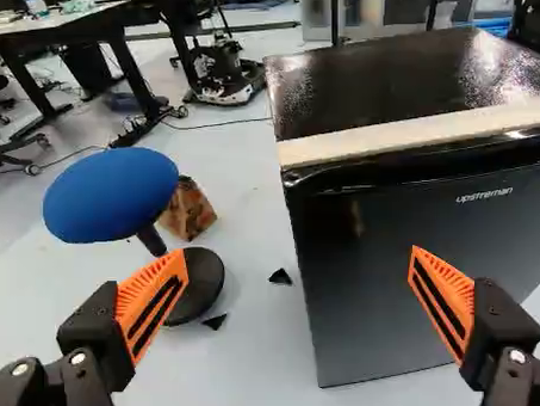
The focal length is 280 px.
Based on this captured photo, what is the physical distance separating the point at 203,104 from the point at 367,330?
2225mm

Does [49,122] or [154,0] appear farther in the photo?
[49,122]

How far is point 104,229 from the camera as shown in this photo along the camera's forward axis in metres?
0.639

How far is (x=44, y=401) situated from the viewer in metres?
0.113

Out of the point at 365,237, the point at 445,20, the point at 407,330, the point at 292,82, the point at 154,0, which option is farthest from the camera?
the point at 445,20

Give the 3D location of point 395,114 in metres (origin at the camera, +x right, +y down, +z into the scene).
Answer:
(0.159, -0.113, 0.345)

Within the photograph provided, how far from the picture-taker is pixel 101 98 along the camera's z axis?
2.853m

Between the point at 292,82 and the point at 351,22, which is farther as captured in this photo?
the point at 351,22

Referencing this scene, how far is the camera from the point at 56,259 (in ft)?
4.556

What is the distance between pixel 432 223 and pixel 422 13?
10.021ft

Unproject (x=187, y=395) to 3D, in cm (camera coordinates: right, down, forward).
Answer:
(-23.8, 56.5, 87.5)

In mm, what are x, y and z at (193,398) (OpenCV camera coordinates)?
(-219, 567, 867)

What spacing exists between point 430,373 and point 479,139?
0.781 m

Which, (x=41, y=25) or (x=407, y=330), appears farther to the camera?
(x=41, y=25)

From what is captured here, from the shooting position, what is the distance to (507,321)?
0.345ft

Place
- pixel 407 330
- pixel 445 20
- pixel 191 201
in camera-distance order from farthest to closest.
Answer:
pixel 445 20
pixel 191 201
pixel 407 330

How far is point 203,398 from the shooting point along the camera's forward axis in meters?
0.864

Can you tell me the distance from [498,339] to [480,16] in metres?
3.503

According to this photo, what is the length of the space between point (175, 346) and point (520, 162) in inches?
41.31

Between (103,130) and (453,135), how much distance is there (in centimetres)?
256.6

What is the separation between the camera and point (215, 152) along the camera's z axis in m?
1.813

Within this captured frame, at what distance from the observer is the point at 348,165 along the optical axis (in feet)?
0.959

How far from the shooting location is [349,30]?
2.841 meters
